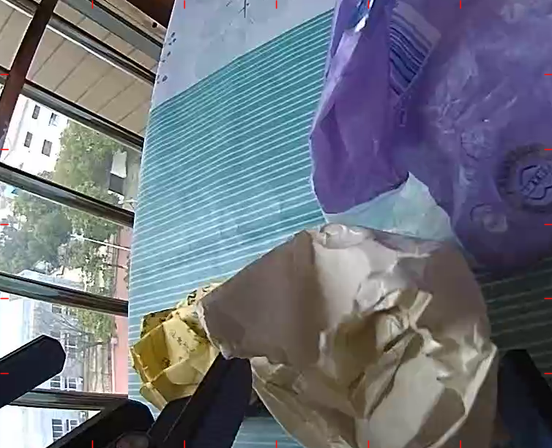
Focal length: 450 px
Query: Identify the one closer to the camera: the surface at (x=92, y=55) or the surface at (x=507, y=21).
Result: Closer: the surface at (x=507, y=21)
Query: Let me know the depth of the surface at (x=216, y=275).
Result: Looks like 8.5 in.
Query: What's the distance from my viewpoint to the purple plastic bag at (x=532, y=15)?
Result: Somewhere near 3.3 in.
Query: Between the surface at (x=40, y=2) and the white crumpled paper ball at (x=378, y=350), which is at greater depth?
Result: It's the surface at (x=40, y=2).
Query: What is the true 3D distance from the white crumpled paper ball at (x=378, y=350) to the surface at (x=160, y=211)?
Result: 7.4 in
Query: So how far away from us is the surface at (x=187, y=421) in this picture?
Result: It's 3.5 in away.
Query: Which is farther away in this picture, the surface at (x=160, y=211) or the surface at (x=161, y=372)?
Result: That would be the surface at (x=160, y=211).
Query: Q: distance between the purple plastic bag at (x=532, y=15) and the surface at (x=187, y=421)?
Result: About 4.7 in apart.
